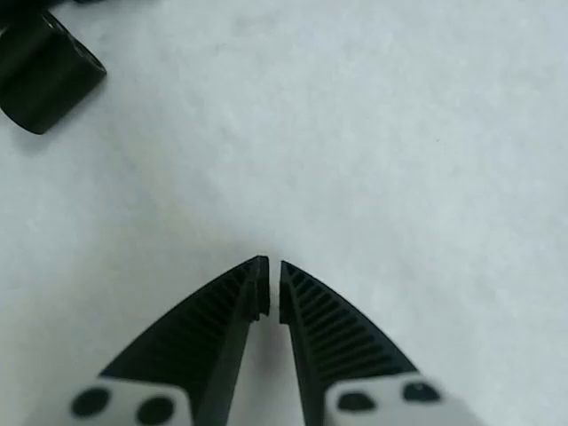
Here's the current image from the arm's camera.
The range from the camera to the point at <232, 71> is 0.151m.
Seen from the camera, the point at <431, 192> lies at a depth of 0.136m.
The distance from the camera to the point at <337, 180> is 0.141m.
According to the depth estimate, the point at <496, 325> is 0.129m from the camera.
